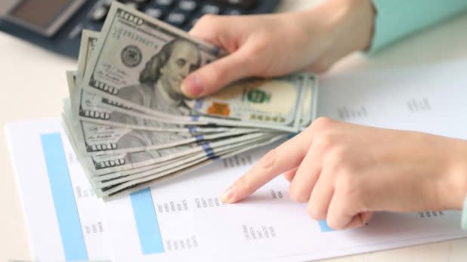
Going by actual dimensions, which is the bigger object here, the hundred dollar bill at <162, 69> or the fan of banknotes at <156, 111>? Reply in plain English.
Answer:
Judging true size, the larger of the hundred dollar bill at <162, 69> and the fan of banknotes at <156, 111> is the fan of banknotes.
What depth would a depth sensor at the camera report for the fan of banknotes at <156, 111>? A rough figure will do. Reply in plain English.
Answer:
The camera sees the fan of banknotes at <156, 111> at a depth of 68 centimetres.
